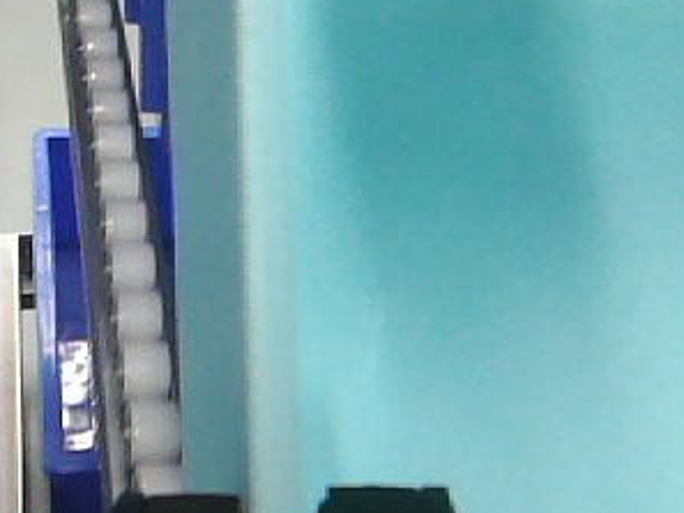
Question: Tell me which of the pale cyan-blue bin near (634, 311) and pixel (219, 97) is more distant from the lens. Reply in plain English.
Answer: Of the pale cyan-blue bin near (634, 311) and pixel (219, 97), the more remote from the camera is the pale cyan-blue bin near (634, 311).

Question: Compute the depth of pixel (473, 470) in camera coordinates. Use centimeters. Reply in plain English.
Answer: The camera sees pixel (473, 470) at a depth of 21 centimeters.

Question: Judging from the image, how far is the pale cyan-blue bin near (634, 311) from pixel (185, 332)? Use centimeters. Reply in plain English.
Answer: Straight-line distance, the pale cyan-blue bin near (634, 311) to pixel (185, 332): 9 centimeters.

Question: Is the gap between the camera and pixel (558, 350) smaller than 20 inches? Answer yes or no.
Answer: yes

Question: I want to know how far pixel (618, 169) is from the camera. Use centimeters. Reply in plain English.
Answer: Relative to the camera, pixel (618, 169) sits at a depth of 23 centimeters.

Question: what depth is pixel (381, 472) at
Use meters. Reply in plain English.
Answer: The depth of pixel (381, 472) is 0.21 meters.

